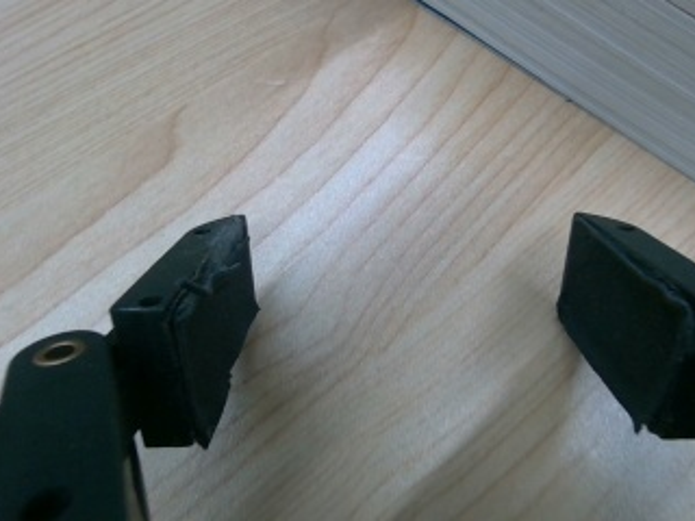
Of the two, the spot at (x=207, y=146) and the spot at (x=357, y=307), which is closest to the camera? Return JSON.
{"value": "spot at (x=357, y=307)"}
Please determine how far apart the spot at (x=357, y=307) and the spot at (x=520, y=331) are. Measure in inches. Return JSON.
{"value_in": 1.5}
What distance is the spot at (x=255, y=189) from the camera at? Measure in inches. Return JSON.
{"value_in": 4.9}
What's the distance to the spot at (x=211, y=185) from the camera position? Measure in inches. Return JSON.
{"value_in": 5.0}
